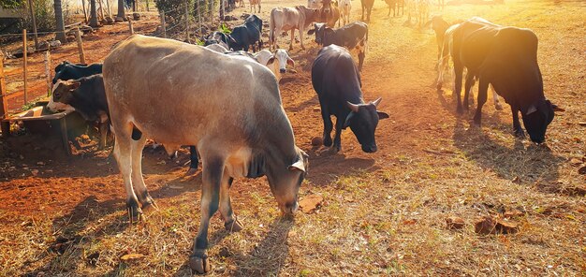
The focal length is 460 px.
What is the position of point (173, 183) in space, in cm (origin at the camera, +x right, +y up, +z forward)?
(-195, -74, 759)

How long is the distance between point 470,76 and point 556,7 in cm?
2077

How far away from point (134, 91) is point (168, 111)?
627mm

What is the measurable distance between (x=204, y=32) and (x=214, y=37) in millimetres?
7922

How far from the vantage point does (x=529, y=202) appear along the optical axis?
6223mm

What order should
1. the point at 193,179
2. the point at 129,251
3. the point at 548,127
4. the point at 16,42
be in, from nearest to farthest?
the point at 129,251
the point at 193,179
the point at 548,127
the point at 16,42

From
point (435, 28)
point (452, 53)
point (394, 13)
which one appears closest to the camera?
point (452, 53)

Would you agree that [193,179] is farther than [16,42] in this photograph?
No

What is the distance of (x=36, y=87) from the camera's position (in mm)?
13789

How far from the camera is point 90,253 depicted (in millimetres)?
5242

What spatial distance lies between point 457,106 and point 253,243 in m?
7.55

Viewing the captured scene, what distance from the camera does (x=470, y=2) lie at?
36.9 m

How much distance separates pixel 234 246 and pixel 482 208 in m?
3.31

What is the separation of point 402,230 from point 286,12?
1702 centimetres

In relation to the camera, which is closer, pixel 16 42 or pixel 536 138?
pixel 536 138

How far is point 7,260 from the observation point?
5.12 meters

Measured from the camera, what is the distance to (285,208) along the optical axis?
5406 mm

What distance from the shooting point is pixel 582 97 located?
1117 cm

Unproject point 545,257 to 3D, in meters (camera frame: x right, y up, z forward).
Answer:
(2.70, -1.28, 4.98)

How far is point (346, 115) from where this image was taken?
29.4 ft

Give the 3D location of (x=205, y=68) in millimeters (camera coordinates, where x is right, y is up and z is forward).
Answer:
(-972, 775, 5160)

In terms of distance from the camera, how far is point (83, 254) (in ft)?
17.2

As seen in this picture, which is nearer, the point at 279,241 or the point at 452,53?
the point at 279,241
